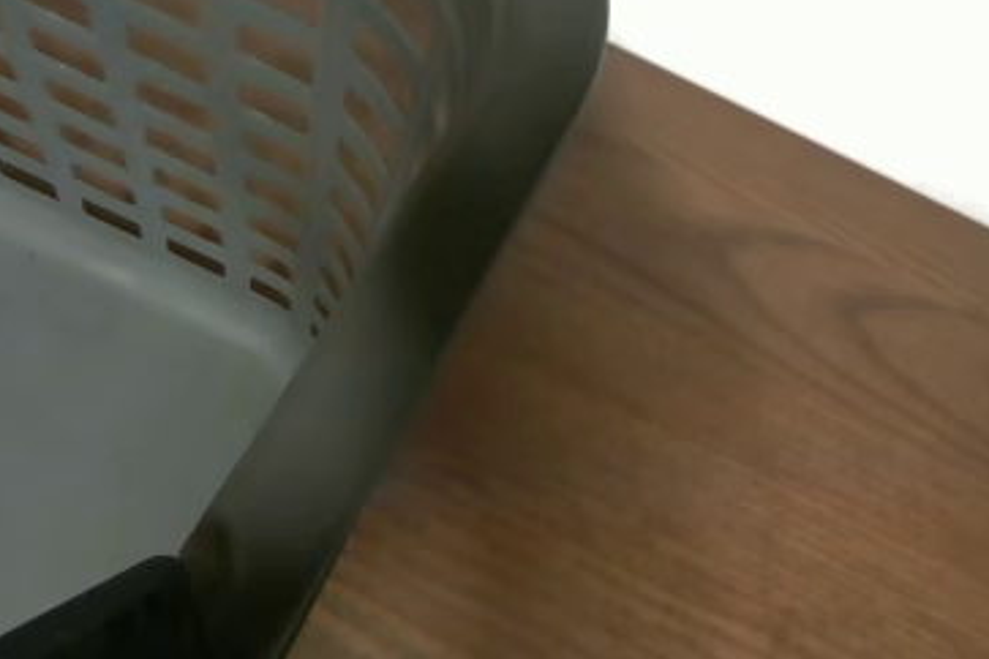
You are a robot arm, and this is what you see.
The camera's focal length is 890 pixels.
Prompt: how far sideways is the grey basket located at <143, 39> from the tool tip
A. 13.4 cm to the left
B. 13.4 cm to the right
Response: A. 13.4 cm to the left

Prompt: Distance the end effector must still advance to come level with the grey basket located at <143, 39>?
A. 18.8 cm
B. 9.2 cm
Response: A. 18.8 cm

